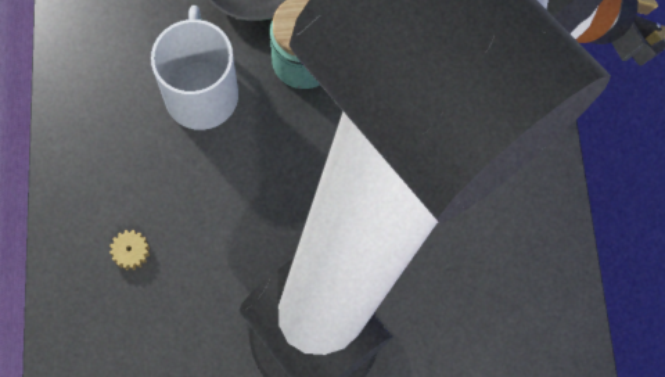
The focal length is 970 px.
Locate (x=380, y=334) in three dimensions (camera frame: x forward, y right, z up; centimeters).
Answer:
(92.3, 4.5, -13.8)

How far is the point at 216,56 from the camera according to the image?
3.643ft

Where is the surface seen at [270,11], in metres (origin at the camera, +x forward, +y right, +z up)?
(1.150, -0.074, 0.211)

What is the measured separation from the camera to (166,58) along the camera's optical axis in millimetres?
1081

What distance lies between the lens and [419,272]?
1.075 m

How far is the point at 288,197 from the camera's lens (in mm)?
1095

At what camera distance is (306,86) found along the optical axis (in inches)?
44.20

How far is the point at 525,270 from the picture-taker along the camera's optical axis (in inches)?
42.51

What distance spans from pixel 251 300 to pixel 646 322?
85.8 cm

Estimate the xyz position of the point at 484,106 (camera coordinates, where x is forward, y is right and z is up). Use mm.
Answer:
(419, 64, 35)

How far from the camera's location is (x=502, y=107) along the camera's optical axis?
0.417 metres

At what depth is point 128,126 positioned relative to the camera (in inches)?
43.86

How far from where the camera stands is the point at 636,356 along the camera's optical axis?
1.615 metres
